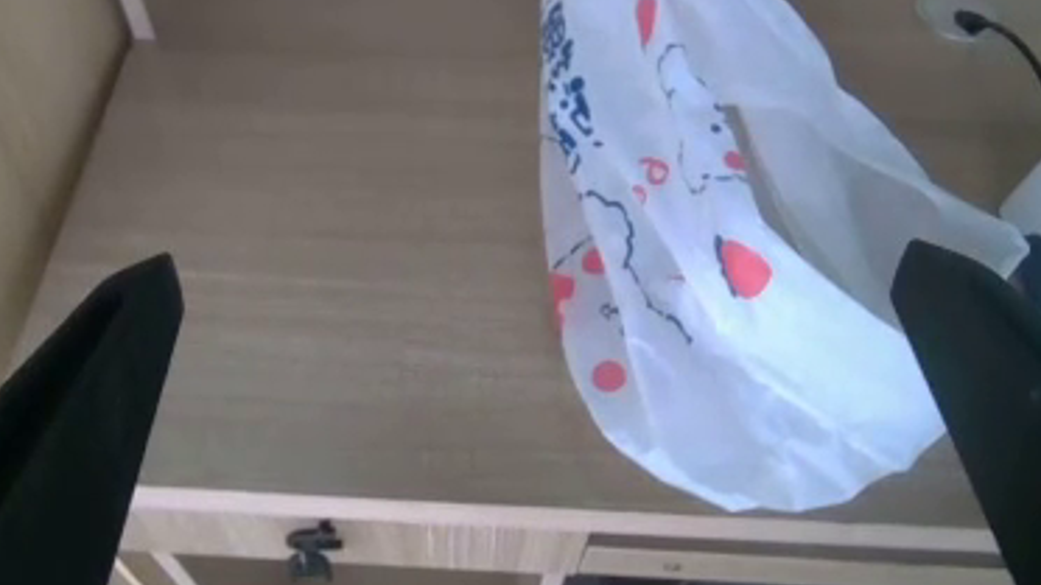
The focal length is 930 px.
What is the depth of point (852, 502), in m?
0.461
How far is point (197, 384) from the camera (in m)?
0.490
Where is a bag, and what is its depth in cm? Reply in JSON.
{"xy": [731, 233], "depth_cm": 39.8}
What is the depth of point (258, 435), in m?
0.472
